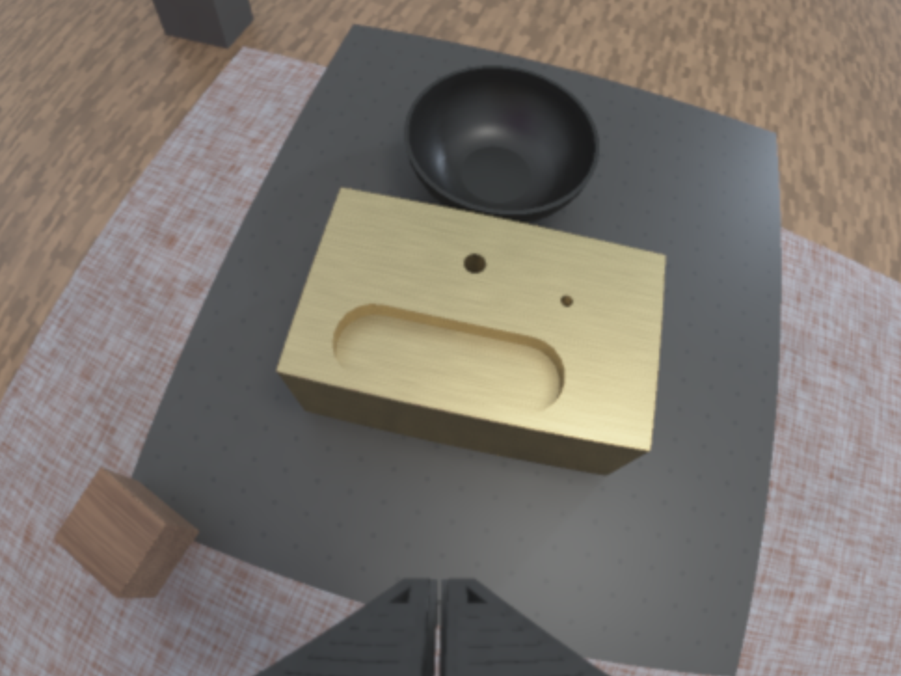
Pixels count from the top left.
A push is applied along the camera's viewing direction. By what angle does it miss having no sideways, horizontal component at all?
22 deg.

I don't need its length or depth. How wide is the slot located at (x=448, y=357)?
4.2 centimetres.

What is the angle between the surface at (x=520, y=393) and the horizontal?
0 deg.

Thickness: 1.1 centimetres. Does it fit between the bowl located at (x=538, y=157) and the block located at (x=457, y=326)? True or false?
True.

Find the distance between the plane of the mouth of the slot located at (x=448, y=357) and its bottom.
1.4 centimetres.

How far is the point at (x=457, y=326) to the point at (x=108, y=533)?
22.4 centimetres.

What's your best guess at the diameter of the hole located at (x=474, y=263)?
1.3 centimetres.

